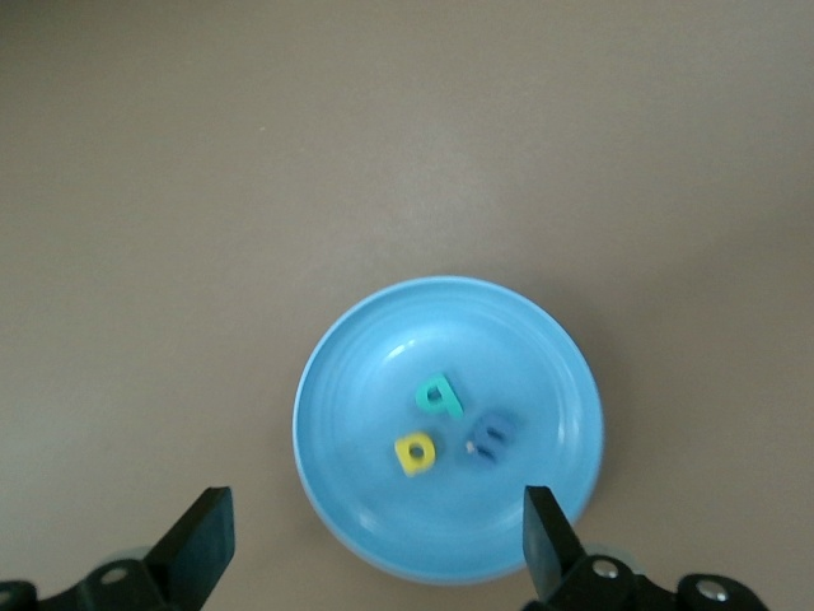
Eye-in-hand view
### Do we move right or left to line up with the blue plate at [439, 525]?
Should be right.

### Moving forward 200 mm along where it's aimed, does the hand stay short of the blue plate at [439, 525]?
Nope.

